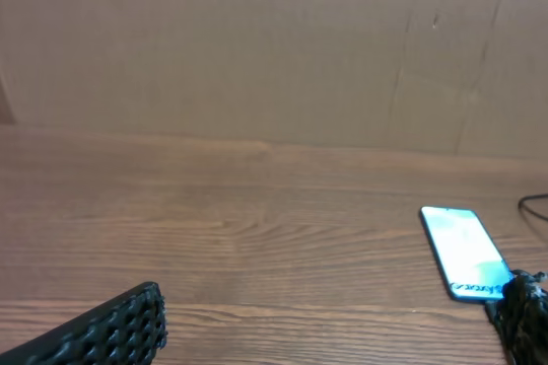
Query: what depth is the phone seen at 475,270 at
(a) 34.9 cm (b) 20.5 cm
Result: a
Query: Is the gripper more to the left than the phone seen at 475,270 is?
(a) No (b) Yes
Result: b
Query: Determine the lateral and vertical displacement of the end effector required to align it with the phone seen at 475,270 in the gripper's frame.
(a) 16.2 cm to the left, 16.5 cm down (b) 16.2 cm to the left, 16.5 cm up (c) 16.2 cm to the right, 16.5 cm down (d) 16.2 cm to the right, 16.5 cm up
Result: c
